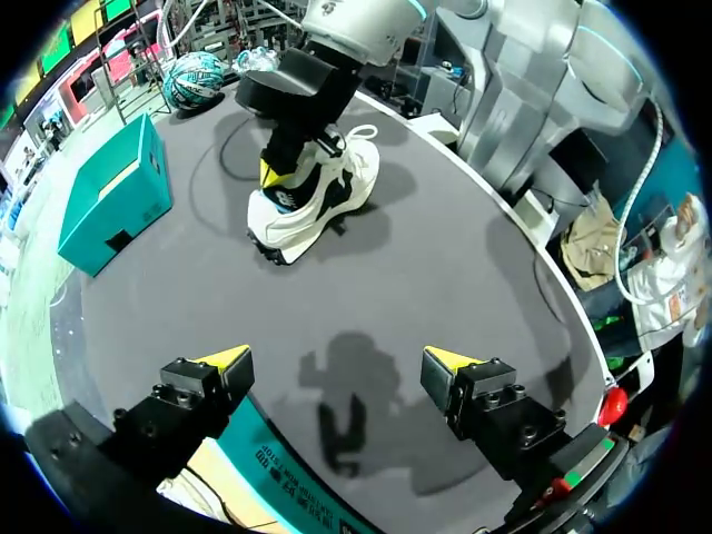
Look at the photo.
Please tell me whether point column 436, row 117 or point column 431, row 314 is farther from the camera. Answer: point column 436, row 117
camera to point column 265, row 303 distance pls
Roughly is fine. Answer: 33 centimeters
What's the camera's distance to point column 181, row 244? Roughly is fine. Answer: 36 centimeters
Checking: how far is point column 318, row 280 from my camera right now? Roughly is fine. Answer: 35 centimeters
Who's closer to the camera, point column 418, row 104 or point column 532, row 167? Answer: point column 532, row 167
